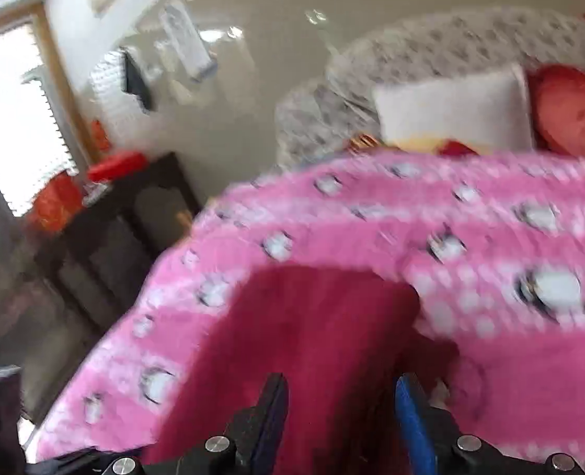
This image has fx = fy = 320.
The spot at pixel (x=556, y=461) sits 4.5 centimeters from the camera.
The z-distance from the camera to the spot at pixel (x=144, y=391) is 32.1 centimeters.
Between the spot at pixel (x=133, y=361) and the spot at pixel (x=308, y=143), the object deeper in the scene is the spot at pixel (x=308, y=143).
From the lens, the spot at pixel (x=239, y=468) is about 6.4 centimeters away.
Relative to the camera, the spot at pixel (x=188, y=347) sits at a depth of 35.4 centimeters.
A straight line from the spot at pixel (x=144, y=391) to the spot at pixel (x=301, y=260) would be 24.2 centimeters long.
